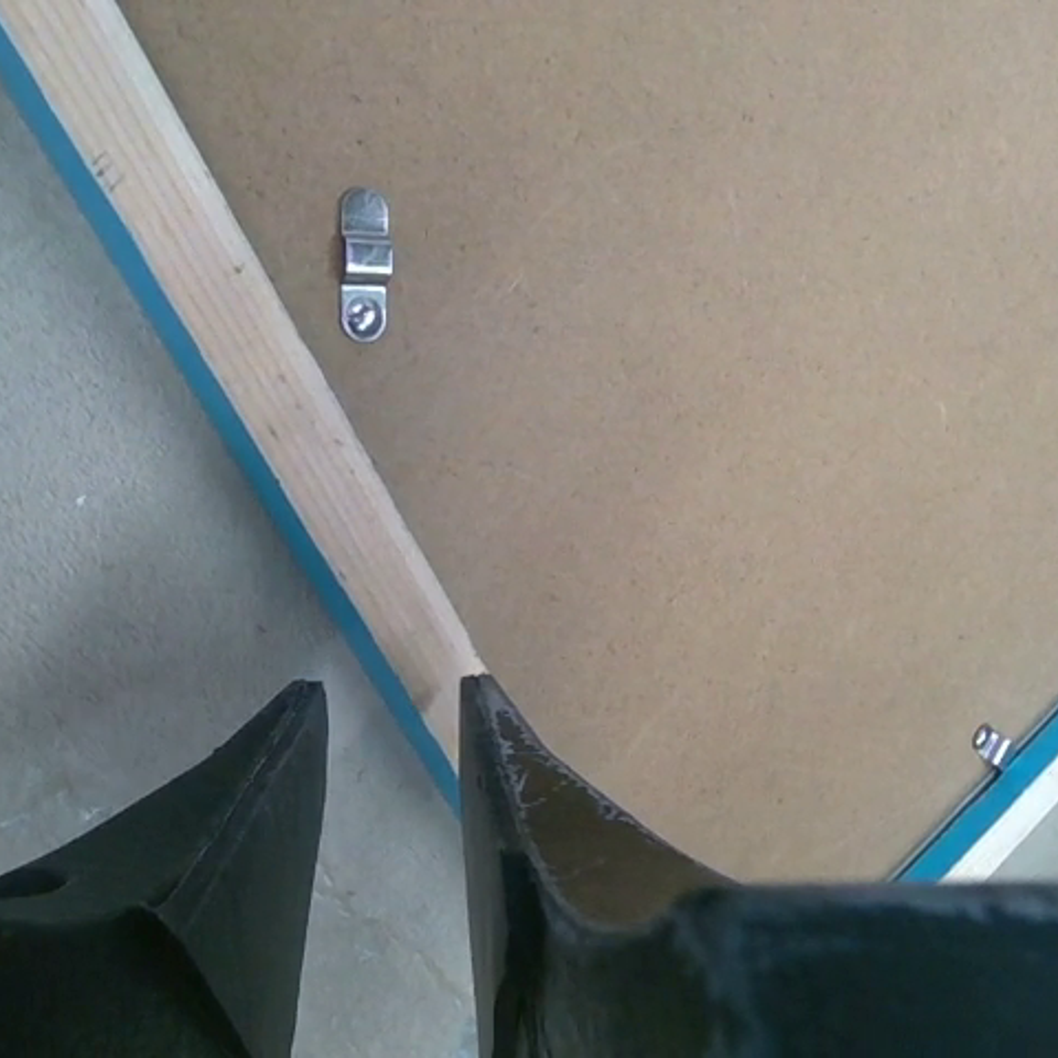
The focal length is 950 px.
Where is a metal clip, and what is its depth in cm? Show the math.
Location: (362, 203)
Edges: (366, 190), (366, 342)
Apparent size = 342 − 190 = 152 px
Physical size ≈ 2.4 cm
Depth = focal length × physical size ÷ apparent size = 950 × 2.4 ÷ 152 = 15.0 cm
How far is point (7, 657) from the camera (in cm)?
14.6
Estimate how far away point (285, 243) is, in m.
0.148
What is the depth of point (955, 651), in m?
0.239
